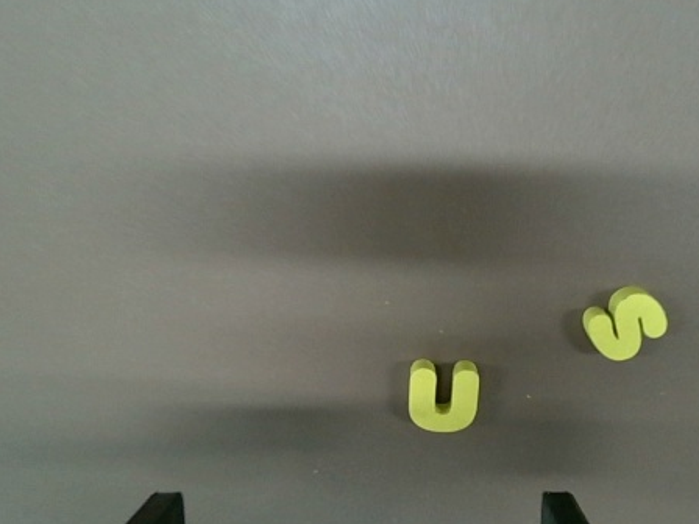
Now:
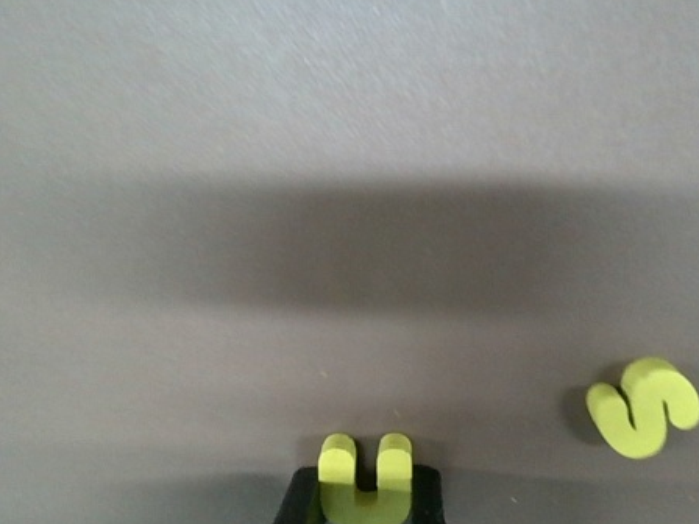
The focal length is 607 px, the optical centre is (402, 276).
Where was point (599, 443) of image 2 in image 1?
[592, 350]
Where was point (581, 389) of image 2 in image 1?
[578, 310]
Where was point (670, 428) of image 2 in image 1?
[643, 337]
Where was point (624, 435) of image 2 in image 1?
[610, 344]
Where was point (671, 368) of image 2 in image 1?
[645, 293]
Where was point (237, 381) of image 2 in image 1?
[321, 311]
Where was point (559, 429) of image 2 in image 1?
[561, 342]
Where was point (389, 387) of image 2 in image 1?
[434, 313]
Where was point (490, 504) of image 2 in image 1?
[510, 400]
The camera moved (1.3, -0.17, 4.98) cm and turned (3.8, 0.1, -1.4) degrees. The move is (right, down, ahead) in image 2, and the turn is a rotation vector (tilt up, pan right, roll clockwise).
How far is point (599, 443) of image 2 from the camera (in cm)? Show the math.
Match in image 1: (592, 350)
Lens distortion: small
Without the rotation = (592, 350) rotated by (-3.8, -0.1, 1.4) degrees = (590, 396)
Disparity in y = 396 - 443 = -47 px
Pixels from centre = 396 - 276 = 120 px
Depth = (focal length × move down - pixels from centre × move ahead) / disparity = (607 × (-0.17) - 120 × 4.98) / (-47) = (-103.19 - 597.6) / (-47) = -700.79 / (-47) = 14.9 cm
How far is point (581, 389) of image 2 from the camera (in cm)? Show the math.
Match in image 1: (578, 310)
Lens distortion: small
Without the rotation = (578, 310) rotated by (-3.8, -0.1, 1.4) degrees = (577, 355)
Disparity in y = 355 - 389 = -34 px
Pixels from centre = 355 - 276 = 79 px
Depth = (focal length × move down - pixels from centre × move ahead) / disparity = (607 × (-0.17) - 79 × 4.98) / (-34) = (-103.19 - 393.42) / (-34) = -496.61 / (-34) = 14.6 cm
